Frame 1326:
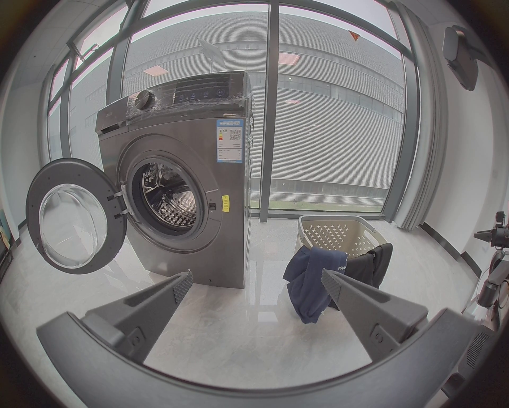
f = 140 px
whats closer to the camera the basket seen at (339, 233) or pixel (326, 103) basket seen at (339, 233)
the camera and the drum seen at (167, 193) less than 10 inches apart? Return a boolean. false
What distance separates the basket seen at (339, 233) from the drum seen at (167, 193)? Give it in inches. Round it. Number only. 39
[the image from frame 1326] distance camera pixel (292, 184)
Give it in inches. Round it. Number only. 48
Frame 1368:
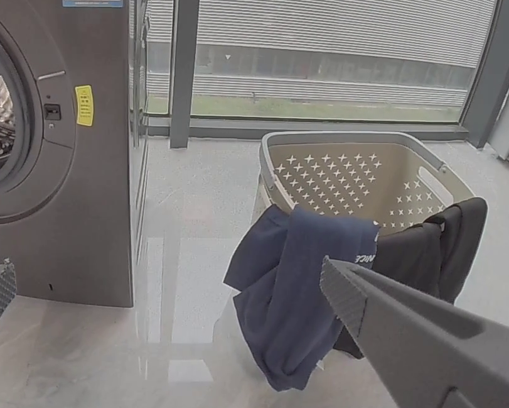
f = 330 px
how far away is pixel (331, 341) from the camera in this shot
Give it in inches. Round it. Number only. 22
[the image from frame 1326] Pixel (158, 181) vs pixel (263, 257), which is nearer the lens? pixel (158, 181)
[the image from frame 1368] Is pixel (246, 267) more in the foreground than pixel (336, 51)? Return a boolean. true
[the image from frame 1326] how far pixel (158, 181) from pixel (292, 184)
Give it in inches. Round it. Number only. 41
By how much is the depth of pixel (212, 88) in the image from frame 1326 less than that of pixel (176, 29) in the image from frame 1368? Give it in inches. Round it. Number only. 23
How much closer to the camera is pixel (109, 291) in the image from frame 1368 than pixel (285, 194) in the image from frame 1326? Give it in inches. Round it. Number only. 26
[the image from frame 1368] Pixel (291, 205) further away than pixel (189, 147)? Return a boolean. false
